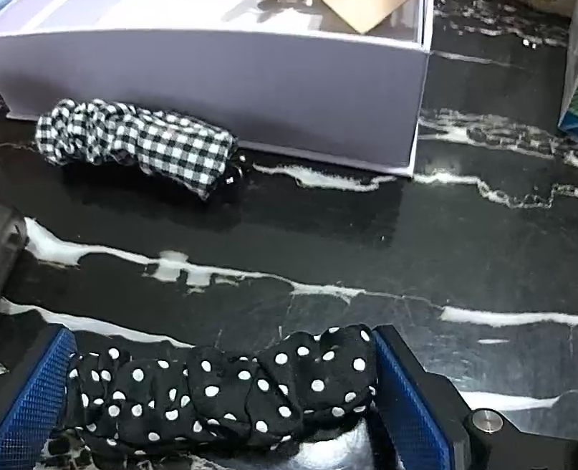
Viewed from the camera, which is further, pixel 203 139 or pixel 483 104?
pixel 483 104

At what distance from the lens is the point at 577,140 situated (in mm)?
183

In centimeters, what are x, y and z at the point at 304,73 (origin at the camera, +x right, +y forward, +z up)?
(0.7, 14.9, 5.7)

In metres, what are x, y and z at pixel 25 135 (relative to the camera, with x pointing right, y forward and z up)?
(-0.145, 0.208, 0.055)

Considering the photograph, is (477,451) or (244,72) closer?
(477,451)

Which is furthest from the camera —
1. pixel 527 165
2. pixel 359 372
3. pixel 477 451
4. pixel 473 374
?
pixel 527 165

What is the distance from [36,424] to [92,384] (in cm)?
2.1

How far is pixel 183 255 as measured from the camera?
0.161 metres

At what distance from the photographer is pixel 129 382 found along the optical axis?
99 mm

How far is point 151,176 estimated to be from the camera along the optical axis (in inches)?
7.23

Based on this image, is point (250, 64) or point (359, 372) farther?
point (250, 64)

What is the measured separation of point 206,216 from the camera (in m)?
0.170

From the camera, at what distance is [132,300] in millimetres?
150

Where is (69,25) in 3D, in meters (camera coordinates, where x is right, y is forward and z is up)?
(-0.141, 0.240, 0.138)

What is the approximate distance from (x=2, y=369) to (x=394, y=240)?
0.507 feet

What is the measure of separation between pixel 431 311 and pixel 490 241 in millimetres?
39

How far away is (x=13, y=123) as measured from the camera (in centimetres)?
21.6

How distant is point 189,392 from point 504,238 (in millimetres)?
127

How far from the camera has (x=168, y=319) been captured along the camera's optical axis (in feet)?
0.479

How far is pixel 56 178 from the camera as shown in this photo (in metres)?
0.187

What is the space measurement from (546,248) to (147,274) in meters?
0.154

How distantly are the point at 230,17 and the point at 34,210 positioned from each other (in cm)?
16.8

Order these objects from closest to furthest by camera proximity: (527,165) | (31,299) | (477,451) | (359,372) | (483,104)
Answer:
(477,451) < (359,372) < (31,299) < (527,165) < (483,104)
